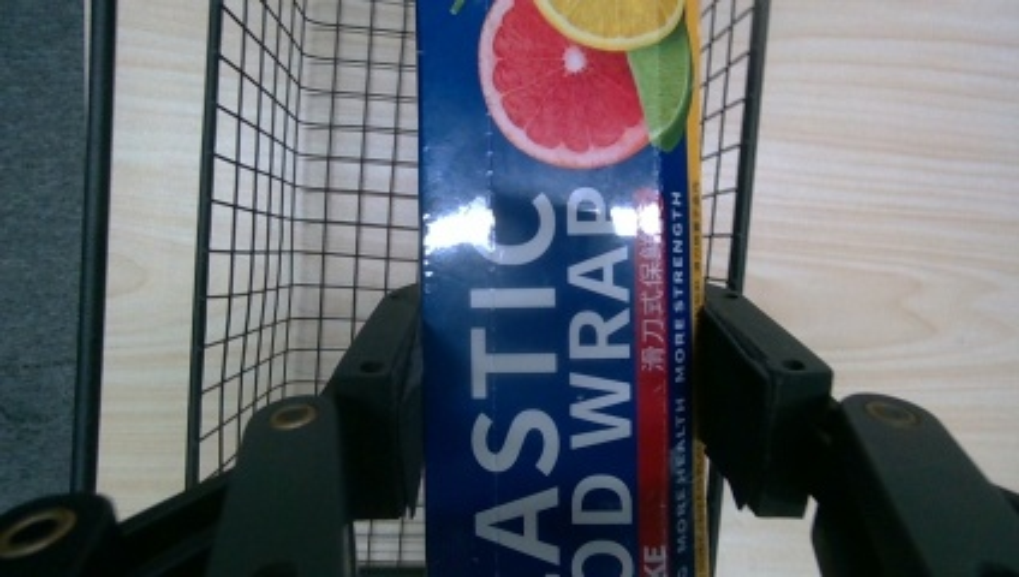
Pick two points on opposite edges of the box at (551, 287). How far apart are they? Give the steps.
Actual span ≈ 4.5 cm
Edge pixels: (425, 288), (699, 287)
Span in pixels = √((699 − 425)² + (288 − 287)²) = 274 px
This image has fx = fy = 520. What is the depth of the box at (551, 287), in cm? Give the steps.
Distance from the camera = focal length × actual span ÷ span in pixels = 520 × 4.5 ÷ 274 = 8.5 cm
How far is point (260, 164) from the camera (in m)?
0.206
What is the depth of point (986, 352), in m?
0.248
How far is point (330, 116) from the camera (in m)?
0.209
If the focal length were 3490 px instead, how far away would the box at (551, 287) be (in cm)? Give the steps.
Distance from the camera = focal length × actual span ÷ span in pixels = 3490 × 4.5 ÷ 274 = 57.3 cm
